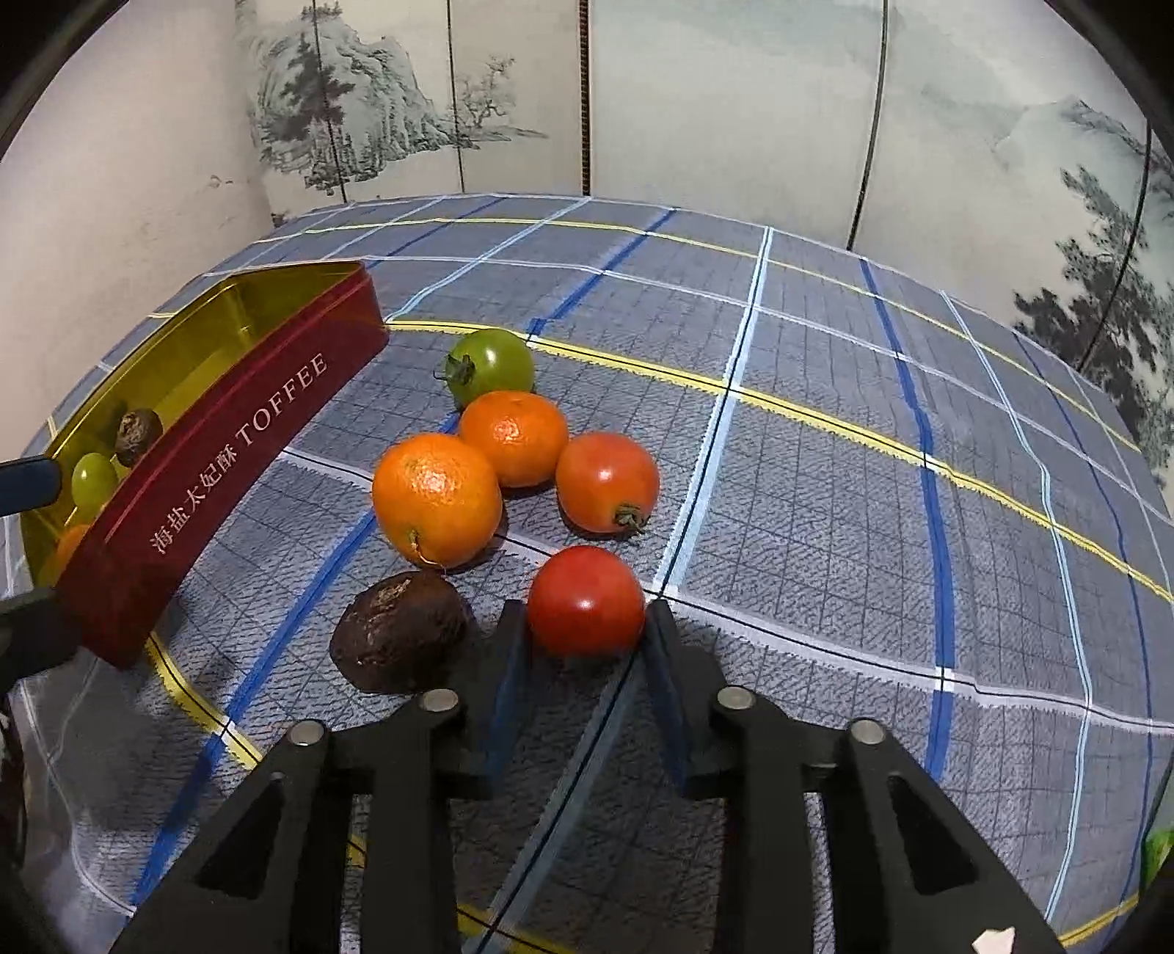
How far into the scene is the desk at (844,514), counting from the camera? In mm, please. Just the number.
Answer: 152
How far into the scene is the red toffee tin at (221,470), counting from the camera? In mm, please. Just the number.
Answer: 146
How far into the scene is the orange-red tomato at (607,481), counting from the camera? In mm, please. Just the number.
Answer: 131
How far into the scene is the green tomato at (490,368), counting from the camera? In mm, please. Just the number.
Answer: 164
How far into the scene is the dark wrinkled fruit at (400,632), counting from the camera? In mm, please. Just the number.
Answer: 99
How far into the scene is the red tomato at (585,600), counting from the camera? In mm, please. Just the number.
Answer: 103
